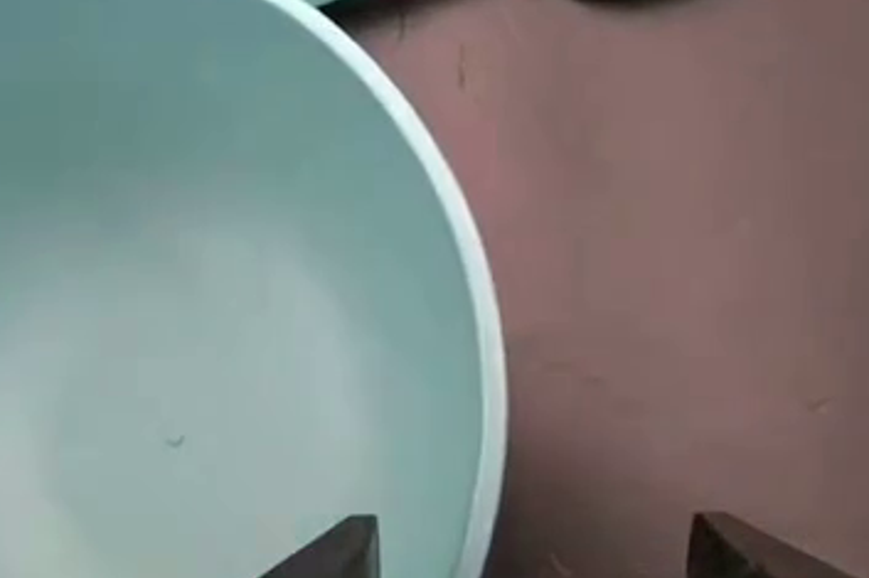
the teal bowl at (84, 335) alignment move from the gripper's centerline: Left 91 millimetres; up 10 millimetres
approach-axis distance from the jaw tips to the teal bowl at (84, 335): 71 millimetres
